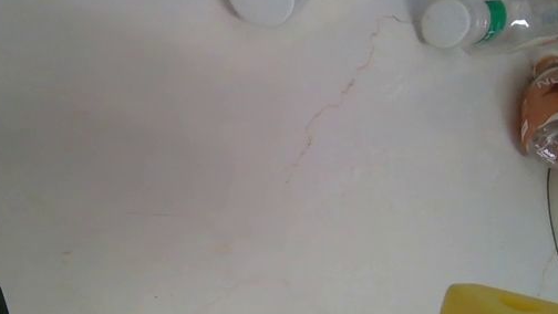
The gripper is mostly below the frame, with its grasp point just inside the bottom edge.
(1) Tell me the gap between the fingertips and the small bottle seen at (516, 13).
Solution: Something like 37.4 cm.
